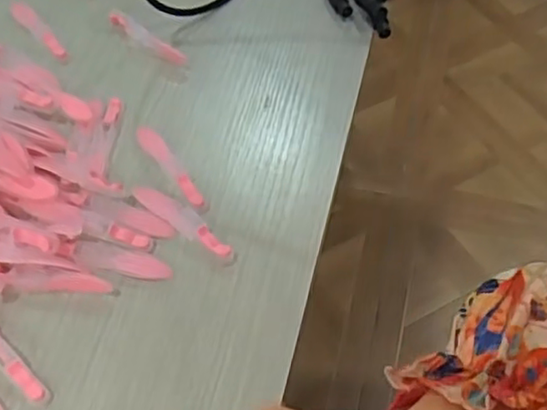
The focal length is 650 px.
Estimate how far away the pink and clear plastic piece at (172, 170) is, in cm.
40.7
